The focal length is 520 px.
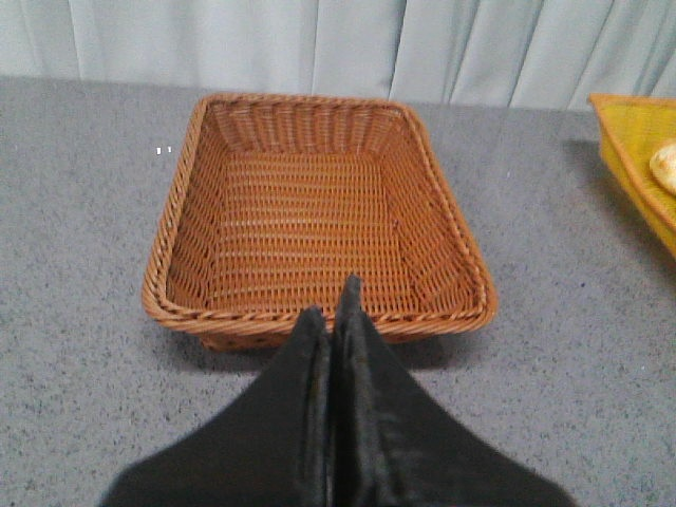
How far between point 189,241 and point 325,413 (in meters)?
0.35

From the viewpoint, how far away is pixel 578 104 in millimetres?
800

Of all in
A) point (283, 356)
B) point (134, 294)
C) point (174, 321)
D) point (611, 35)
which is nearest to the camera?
point (283, 356)

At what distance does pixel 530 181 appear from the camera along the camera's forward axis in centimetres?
62.4

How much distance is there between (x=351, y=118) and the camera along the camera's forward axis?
593mm

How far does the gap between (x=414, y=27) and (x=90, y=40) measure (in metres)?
0.43

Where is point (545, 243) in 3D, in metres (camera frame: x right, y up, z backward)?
(0.211, -0.014, -0.530)

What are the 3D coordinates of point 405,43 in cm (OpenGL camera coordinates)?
(9.0, 25.4, -70.9)

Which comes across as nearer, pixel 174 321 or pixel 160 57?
pixel 174 321

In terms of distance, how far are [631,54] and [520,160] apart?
271mm

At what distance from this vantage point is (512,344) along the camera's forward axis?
1.383 ft

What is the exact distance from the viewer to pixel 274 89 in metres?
0.74

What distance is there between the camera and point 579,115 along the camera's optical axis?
2.595ft

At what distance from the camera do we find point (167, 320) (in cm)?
32.2

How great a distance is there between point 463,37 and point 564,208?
287mm

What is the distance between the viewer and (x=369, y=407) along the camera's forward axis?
77mm

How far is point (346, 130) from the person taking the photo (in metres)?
0.60

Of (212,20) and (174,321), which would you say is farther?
(212,20)

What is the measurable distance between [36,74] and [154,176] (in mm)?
302

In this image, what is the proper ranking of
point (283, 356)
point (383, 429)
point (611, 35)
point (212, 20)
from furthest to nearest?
point (611, 35)
point (212, 20)
point (283, 356)
point (383, 429)

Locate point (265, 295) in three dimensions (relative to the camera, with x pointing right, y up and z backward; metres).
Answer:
(-0.059, -0.052, -0.416)

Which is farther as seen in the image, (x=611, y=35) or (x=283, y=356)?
(x=611, y=35)

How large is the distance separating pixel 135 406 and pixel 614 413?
1.111 ft
